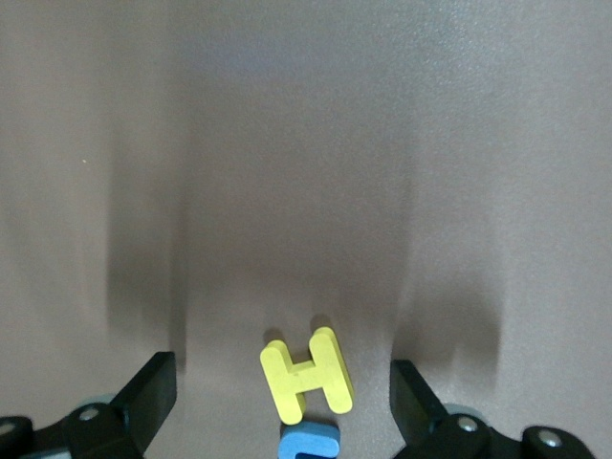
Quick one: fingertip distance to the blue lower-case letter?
3.0 centimeters
